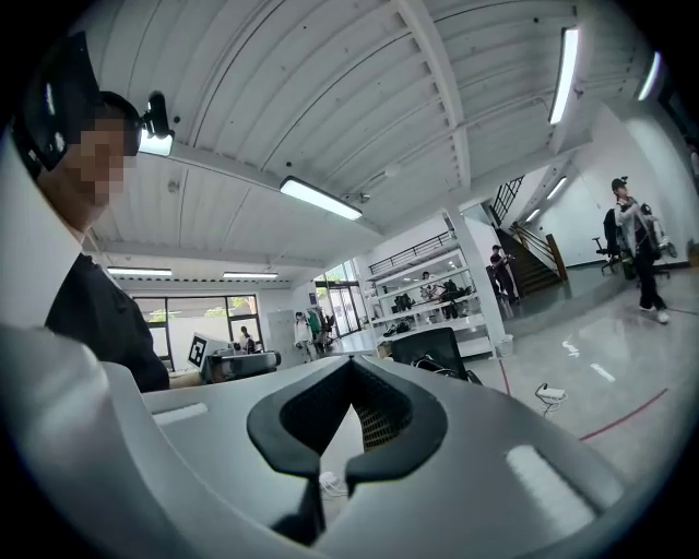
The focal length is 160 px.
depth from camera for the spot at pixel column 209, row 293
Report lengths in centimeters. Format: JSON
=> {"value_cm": 359.4}
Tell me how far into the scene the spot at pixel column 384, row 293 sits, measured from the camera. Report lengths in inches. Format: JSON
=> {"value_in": 133.8}
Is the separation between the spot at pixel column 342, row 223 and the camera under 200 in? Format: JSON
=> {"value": true}
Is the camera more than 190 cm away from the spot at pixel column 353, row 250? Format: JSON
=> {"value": true}
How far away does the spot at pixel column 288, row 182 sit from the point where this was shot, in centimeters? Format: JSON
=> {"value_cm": 132.6}
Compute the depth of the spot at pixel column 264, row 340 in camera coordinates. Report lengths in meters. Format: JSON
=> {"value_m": 4.359}
